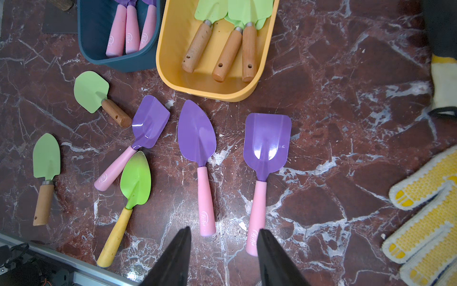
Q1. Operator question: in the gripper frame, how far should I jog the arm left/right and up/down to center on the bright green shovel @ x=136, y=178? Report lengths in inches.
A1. 7.0 inches left, 4.5 inches down

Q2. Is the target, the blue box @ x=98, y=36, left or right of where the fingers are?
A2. left

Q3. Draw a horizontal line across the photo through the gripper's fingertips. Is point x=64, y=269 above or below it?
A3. below

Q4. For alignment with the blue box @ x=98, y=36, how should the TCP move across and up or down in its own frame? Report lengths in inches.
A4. 9.6 inches left, 4.8 inches up

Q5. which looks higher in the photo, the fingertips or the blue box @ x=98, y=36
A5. the blue box @ x=98, y=36

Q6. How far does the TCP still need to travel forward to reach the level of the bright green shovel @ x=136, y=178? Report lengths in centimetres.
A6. 19.6 centimetres

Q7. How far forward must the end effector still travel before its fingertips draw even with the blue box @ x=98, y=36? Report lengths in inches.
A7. 11.8 inches

